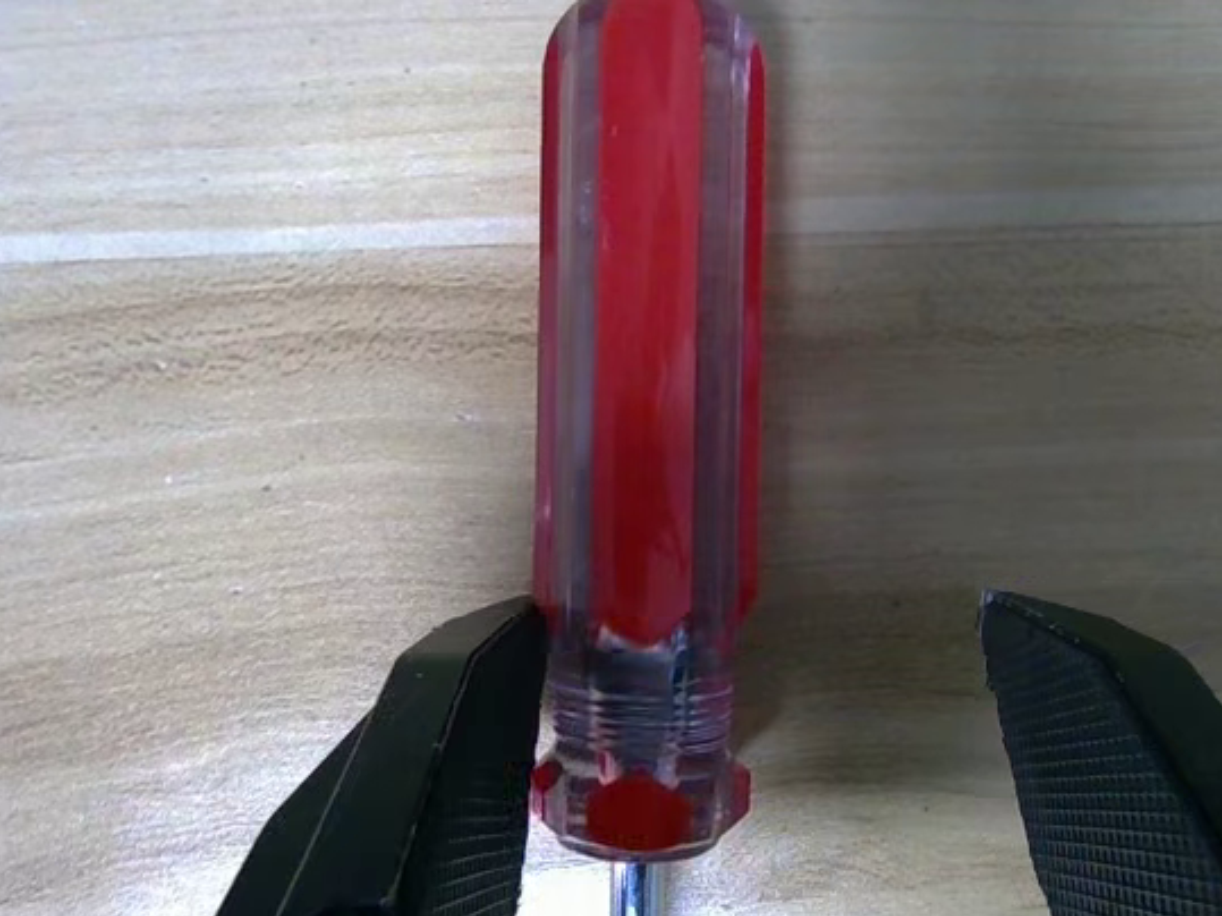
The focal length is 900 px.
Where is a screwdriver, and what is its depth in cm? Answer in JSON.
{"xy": [651, 214], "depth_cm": 9.2}
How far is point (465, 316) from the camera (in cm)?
10.8
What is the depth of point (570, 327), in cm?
9.7
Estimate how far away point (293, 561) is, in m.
0.108
